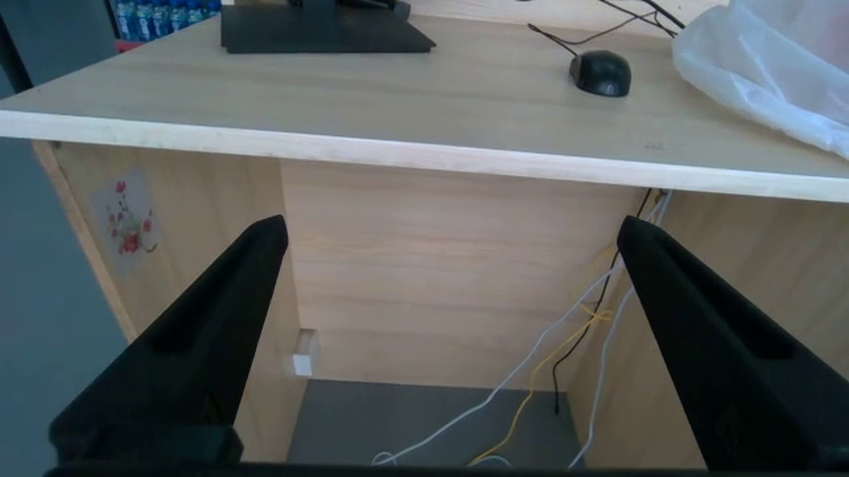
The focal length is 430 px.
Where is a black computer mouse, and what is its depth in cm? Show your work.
Position in the image: (600, 70)
Endpoints: (571, 73), (630, 73)
Size in pixels = 630 - 571 = 59 px
Real size ≈ 5.3 cm
Distance = focal length · real size / size in pixels = 430 · 5.3 / 59 = 38.6 cm
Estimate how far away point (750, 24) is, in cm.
34.7
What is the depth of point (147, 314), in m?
0.446
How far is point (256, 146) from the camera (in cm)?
26.2
